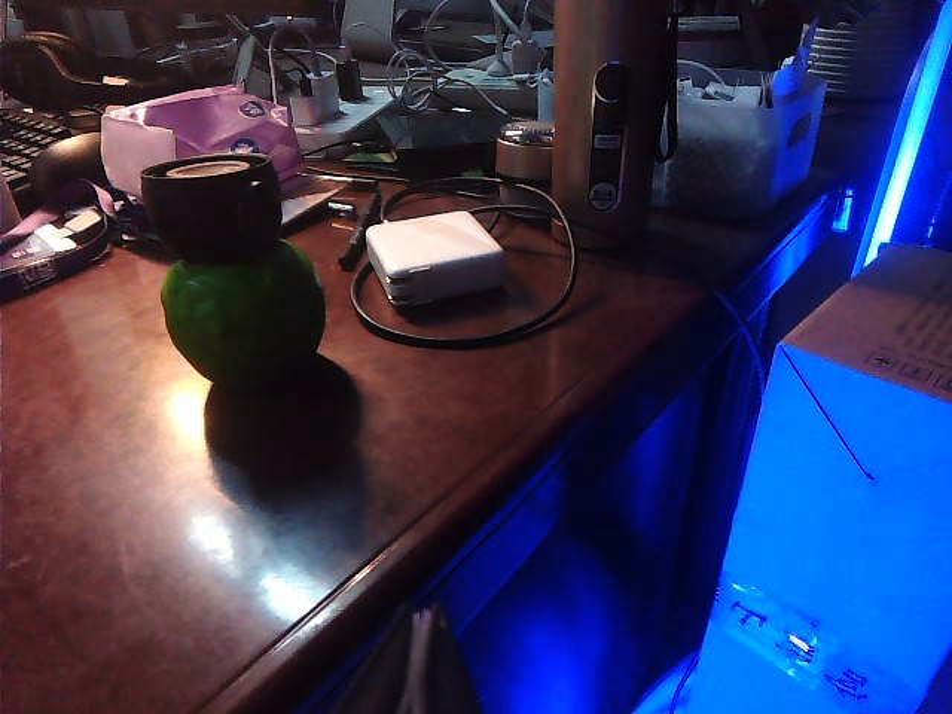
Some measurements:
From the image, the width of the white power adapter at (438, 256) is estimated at 8.3 cm.
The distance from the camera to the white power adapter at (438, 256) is 43.7 cm.
